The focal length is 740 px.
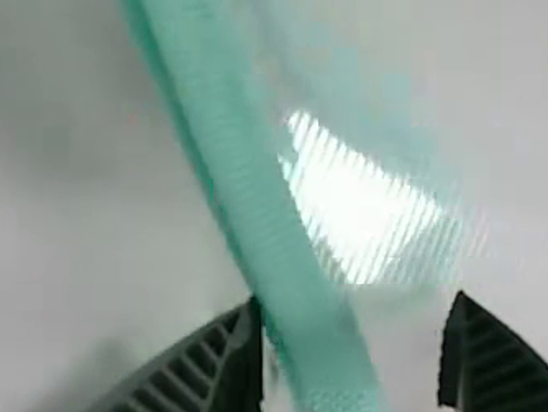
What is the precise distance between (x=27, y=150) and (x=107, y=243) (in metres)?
0.02

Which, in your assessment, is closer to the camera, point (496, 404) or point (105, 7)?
point (496, 404)

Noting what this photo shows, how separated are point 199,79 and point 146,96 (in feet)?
0.12

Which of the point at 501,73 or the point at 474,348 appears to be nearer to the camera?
the point at 474,348

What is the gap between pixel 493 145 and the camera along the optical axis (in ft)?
0.62

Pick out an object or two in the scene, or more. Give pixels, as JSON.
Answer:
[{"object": "teal band", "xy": [274, 261]}]

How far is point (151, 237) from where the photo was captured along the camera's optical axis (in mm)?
155

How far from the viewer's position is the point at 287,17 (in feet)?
0.55

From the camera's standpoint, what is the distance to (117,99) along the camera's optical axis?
150 mm

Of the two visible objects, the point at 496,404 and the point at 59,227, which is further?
the point at 59,227

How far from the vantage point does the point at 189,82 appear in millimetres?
118

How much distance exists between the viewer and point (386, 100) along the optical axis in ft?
0.59

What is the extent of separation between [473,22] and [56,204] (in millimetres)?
109

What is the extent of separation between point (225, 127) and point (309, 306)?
0.111ft

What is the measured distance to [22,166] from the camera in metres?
0.15

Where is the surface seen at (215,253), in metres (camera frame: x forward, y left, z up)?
(0.161, 0.013, -0.010)

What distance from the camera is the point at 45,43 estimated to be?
0.14 metres

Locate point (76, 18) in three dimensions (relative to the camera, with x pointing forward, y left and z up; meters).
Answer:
(0.146, 0.039, 0.037)
